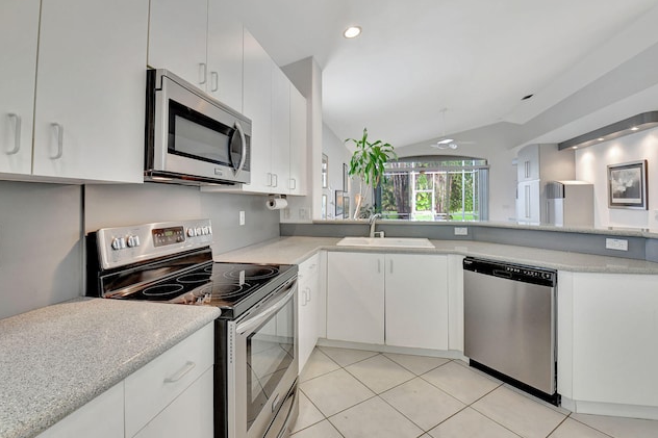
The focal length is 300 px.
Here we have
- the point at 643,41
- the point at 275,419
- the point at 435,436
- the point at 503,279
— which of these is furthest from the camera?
the point at 643,41

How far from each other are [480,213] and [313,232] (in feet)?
19.6

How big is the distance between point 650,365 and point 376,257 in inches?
64.6

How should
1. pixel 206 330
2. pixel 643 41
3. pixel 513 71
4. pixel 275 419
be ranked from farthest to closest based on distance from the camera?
pixel 513 71 → pixel 643 41 → pixel 275 419 → pixel 206 330

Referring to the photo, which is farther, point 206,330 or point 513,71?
point 513,71

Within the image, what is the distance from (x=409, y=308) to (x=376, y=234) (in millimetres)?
832

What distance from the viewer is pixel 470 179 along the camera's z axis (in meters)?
7.49

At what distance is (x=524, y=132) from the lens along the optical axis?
6380 mm

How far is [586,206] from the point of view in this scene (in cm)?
536

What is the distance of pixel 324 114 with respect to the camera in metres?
4.40

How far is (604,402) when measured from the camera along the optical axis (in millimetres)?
1693

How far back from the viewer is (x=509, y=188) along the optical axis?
23.3ft

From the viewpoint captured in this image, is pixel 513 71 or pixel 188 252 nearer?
pixel 188 252

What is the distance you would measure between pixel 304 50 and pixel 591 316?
2873mm

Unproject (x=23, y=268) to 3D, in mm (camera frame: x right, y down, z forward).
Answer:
(-972, 159, 940)

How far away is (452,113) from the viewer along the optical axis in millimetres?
5559

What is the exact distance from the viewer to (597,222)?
17.4 ft

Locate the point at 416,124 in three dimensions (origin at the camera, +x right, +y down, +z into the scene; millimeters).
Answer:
(1735, -1867, 5825)

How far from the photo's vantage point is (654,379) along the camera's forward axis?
163cm

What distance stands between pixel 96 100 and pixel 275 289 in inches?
37.4

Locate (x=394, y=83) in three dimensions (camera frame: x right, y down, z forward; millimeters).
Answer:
(792, -1646, 3593)

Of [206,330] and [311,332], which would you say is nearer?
[206,330]

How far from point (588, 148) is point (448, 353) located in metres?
5.55
